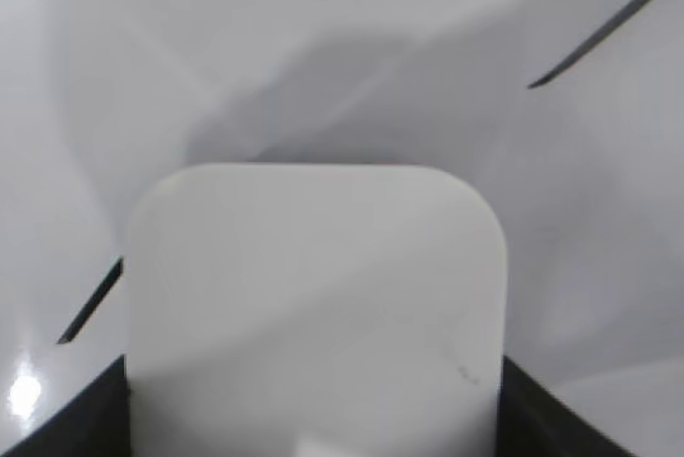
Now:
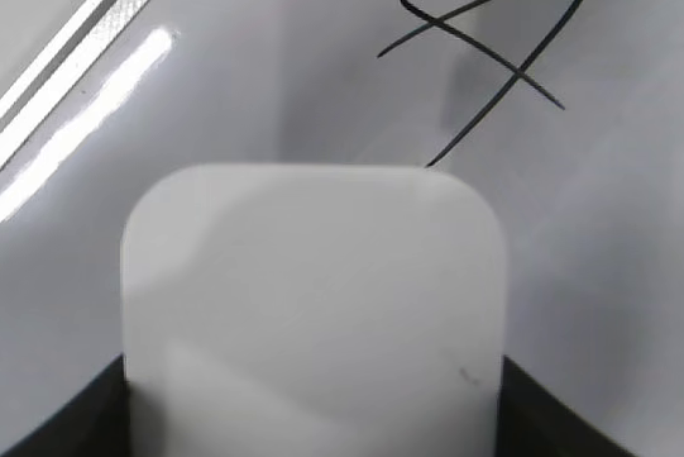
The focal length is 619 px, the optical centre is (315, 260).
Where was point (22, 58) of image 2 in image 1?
out of view
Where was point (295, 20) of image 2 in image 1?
out of view
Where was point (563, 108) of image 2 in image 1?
out of view
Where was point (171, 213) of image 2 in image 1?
moved
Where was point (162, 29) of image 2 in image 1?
out of view
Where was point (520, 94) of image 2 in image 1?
out of view
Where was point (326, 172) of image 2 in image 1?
moved
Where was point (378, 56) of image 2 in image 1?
out of view
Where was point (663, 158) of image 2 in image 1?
out of view
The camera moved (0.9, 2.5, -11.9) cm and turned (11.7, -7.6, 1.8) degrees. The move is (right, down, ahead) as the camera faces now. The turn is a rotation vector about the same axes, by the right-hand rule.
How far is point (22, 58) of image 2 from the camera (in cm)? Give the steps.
Match in image 1: out of view, so can't triangulate
Depth by eye ≈ 25.9 cm
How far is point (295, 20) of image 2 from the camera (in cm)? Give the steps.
Match in image 1: out of view, so can't triangulate
Depth by eye ≈ 24.3 cm
